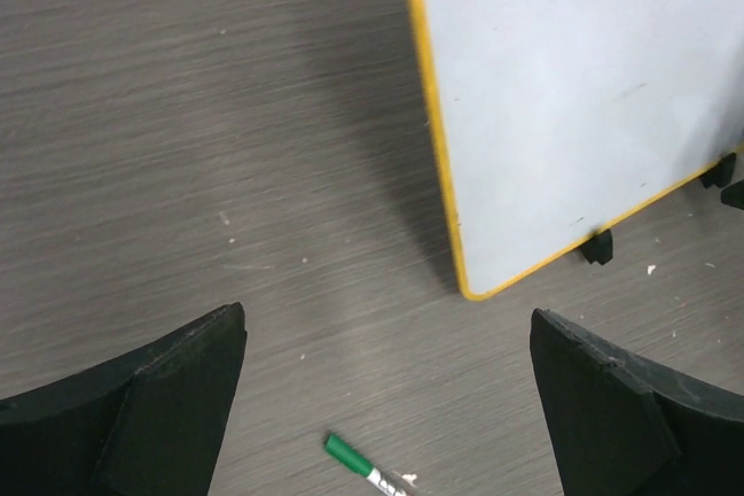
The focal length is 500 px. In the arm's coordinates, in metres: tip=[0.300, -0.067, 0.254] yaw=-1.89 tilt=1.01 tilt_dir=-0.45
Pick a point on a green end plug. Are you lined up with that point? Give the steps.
Green end plug: at (338, 448)
Where the gripper would land if lowered vertically: (326, 315)
Offset right in the image ≈ 0.011 m
Offset up in the image ≈ -0.099 m
Image right, in the arm's axes = (cos(yaw), sin(yaw)) = (cos(-1.89), sin(-1.89)) = (-0.314, -0.949)
Image up, in the arm's axes = (-sin(yaw), cos(yaw)) = (0.949, -0.314)
Move = offset right * image right + offset up * image up = 0.011 * (-0.314, -0.949) + (-0.099) * (0.949, -0.314) = (-0.097, 0.021) m
Goal = tip + move = (0.300, -0.067) + (-0.097, 0.021) = (0.203, -0.046) m
Length of the move = sqrt((-0.097)^2 + 0.021^2) = 0.099 m
Lined up (within 0.02 m)? 0.099 >= 0.02, so no
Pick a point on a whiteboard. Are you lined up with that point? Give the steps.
Whiteboard: at (605, 79)
Where the gripper would land if lowered vertically: (326, 315)
Offset right in the image ≈ 0.158 m
Offset up in the image ≈ 0.144 m
Image right, in the arm's axes = (cos(yaw), sin(yaw)) = (cos(-1.89), sin(-1.89)) = (-0.314, -0.949)
Image up, in the arm's axes = (-sin(yaw), cos(yaw)) = (0.949, -0.314)
Move = offset right * image right + offset up * image up = 0.158 * (-0.314, -0.949) + 0.144 * (0.949, -0.314) = (0.087, -0.195) m
Goal = tip + move = (0.300, -0.067) + (0.087, -0.195) = (0.387, -0.262) m
Length of the move = sqrt(0.087^2 + (-0.195)^2) = 0.214 m
Lined up (within 0.02 m)? 0.214 >= 0.02, so no
